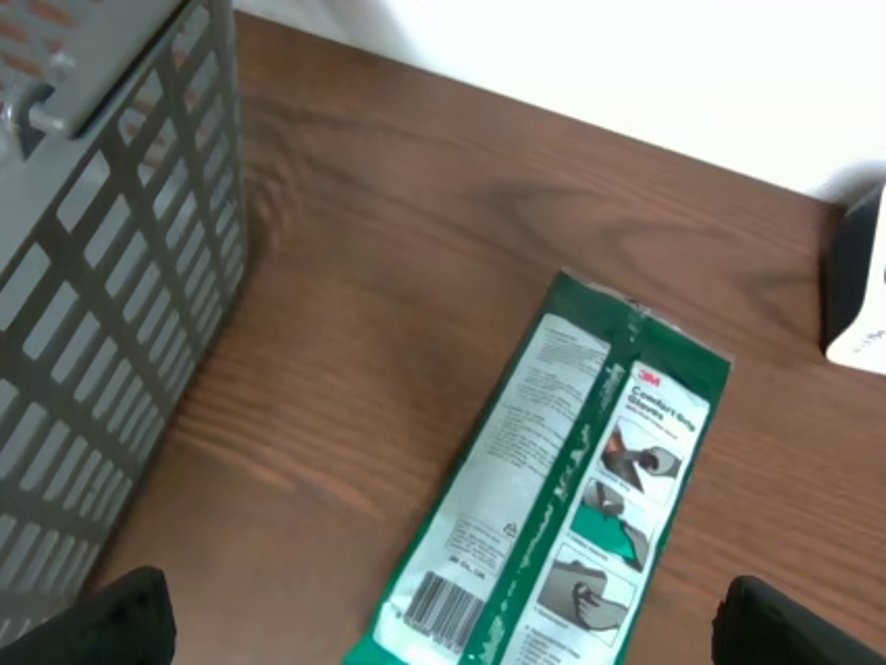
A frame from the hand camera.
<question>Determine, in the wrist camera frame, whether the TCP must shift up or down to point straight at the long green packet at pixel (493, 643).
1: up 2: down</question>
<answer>2: down</answer>
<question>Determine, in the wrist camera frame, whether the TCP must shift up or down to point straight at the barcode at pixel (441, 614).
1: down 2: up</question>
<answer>1: down</answer>
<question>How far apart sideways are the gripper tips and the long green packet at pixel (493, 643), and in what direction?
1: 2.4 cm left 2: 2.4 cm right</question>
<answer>2: 2.4 cm right</answer>
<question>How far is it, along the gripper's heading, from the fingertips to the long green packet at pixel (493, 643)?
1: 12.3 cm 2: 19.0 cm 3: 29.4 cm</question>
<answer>2: 19.0 cm</answer>
